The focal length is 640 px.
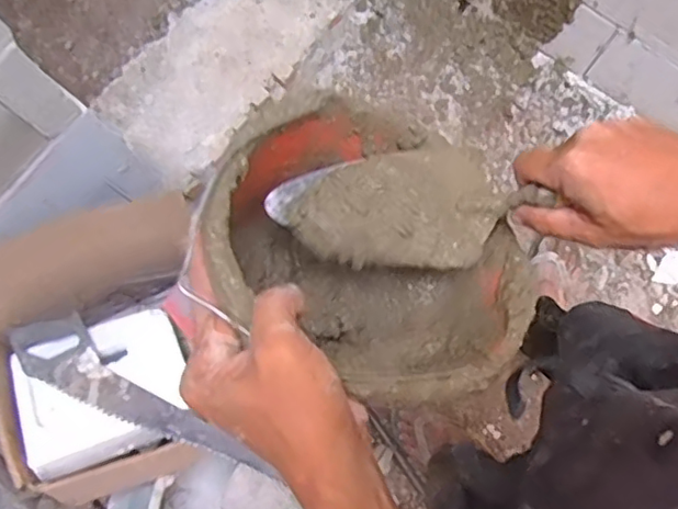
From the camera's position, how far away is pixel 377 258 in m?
0.447

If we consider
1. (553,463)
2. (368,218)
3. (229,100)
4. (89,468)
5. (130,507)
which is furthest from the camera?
(229,100)

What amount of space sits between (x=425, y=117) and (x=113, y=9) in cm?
86.1

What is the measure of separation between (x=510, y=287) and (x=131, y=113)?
43.90 inches

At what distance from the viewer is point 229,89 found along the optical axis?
53.74 inches

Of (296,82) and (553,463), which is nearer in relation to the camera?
(553,463)

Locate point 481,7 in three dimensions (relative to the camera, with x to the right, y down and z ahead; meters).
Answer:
(0.302, -0.525, 1.365)

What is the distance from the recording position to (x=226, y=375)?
12.87 inches

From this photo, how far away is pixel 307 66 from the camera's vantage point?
142.0 cm

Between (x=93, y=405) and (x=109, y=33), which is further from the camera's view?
(x=109, y=33)

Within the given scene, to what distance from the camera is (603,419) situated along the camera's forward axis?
0.399 metres

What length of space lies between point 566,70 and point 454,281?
3.218ft

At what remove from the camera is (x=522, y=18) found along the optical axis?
130.1 cm

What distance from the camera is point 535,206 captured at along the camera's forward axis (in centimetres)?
44.9

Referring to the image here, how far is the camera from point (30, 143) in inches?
35.09

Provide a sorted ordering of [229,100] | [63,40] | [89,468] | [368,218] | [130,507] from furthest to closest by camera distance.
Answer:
1. [63,40]
2. [229,100]
3. [130,507]
4. [89,468]
5. [368,218]

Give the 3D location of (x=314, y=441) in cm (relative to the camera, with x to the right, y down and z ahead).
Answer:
(-1.2, 9.0, 31.1)

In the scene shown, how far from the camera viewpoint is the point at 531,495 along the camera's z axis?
0.385 metres

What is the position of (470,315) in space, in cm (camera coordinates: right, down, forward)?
(10.0, 4.7, 49.2)

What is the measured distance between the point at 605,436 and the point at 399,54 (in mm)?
1235

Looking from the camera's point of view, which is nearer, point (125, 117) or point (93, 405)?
point (93, 405)

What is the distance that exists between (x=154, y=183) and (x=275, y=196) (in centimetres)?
80.6

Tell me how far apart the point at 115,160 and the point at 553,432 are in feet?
3.034
